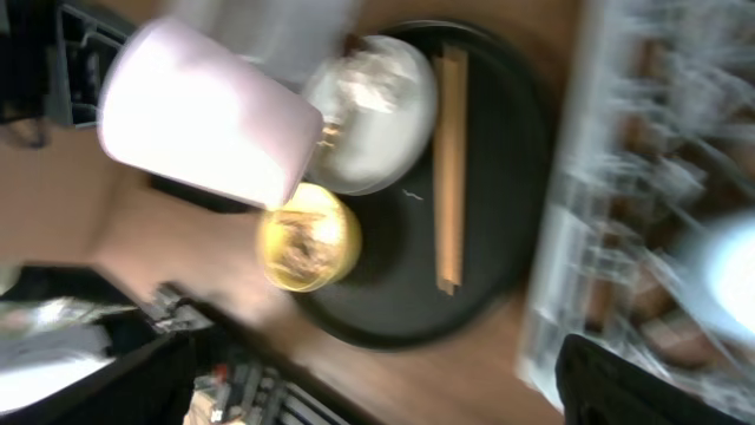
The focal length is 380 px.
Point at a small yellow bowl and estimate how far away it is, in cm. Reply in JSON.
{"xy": [313, 201], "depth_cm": 44.9}
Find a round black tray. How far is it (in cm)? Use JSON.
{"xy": [383, 311], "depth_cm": 40.9}
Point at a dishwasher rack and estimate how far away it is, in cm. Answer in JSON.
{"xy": [662, 100], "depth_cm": 28.6}
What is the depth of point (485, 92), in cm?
38.2
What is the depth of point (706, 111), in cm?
27.0
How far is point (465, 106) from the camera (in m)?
0.391
